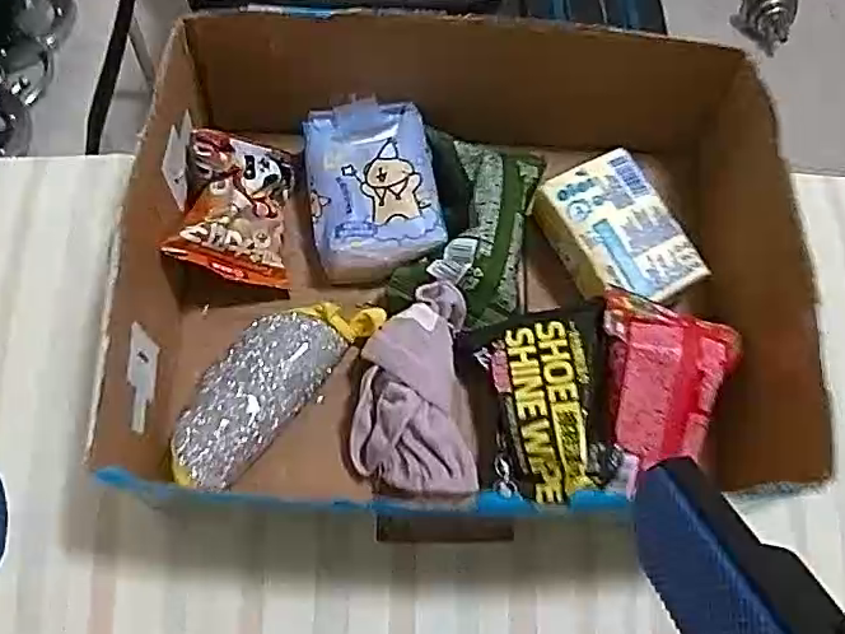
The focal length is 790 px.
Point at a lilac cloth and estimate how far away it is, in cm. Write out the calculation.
Pixel: (406, 437)
Edges: (359, 394), (458, 386)
Apparent size = sqrt((458 - 359)**2 + (394 - 386)**2) = 99 px
Actual size ~ 5.0 cm
Distance from the camera = focal length * actual size / apparent size = 790 * 5.0 / 99 = 39.9 cm
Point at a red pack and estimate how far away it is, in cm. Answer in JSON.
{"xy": [667, 362], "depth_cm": 35.7}
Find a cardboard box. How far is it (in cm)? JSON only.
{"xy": [561, 92], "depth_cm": 43.5}
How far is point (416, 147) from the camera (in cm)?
43.2
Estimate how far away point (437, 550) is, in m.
0.378
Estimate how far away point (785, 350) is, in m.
0.336
